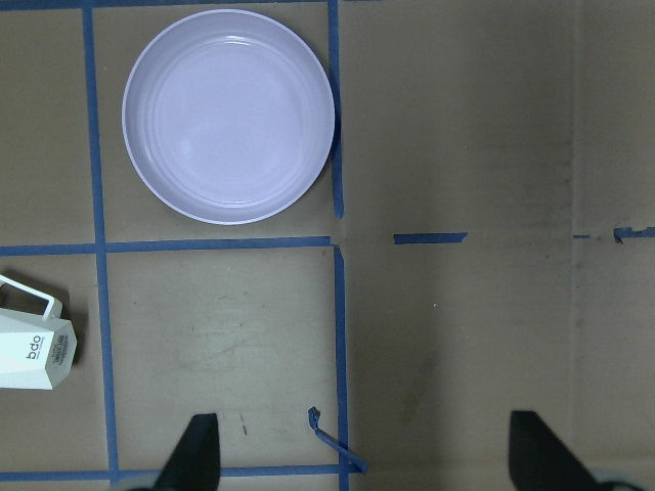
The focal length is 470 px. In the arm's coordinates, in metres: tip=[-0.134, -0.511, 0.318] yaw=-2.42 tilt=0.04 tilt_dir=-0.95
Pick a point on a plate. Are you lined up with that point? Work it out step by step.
Plate: pixel (228, 104)
Where the gripper would land: (341, 282)
Gap right in the image ≈ -0.110 m
Gap up in the image ≈ 0.178 m
Image right, in the arm's axes = (cos(yaw), sin(yaw)) = (cos(-2.42), sin(-2.42)) = (-0.751, -0.661)
Image up, in the arm's axes = (-sin(yaw), cos(yaw)) = (0.661, -0.751)
Move = gap right × image right + gap up × image up = -0.110 × (-0.751, -0.661) + 0.178 × (0.661, -0.751) = (0.200, -0.061) m
Target = tip + move = (-0.134, -0.511) + (0.200, -0.061) = (0.066, -0.572) m
Distance to move = √(0.200² + (-0.061)²) = 0.209 m
Lined up (within 0.02 m)? 0.209 ≥ 0.02, so no
